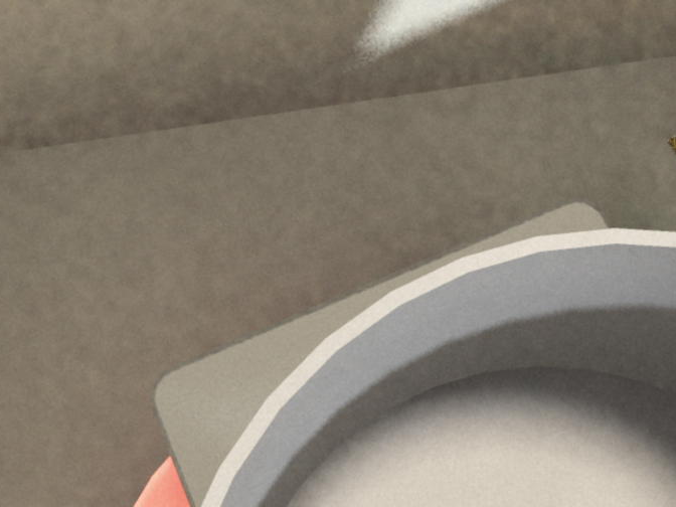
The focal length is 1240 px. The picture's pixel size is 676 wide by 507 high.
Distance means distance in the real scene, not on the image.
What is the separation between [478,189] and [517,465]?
0.183 meters

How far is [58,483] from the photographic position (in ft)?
1.531

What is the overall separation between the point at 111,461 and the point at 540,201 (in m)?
0.189

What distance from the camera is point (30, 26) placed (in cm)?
35.6

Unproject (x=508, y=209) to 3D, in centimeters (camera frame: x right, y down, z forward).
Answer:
(6.5, -1.7, 47.1)

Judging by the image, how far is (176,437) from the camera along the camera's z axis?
0.385 meters

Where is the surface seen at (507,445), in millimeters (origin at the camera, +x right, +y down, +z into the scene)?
(42, 48, 309)

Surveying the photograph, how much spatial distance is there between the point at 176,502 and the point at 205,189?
137 millimetres

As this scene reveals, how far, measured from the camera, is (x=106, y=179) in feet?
1.581

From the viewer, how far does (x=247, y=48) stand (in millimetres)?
400

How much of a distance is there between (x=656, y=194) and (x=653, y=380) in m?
0.171

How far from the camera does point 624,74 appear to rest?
0.475m

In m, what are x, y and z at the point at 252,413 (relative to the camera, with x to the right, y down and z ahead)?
(-0.026, 0.050, 0.385)

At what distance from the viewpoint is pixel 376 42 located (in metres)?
0.411

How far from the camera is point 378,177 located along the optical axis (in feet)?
1.560

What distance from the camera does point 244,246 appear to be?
475mm

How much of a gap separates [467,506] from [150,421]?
193 millimetres

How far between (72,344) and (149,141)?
0.083 m
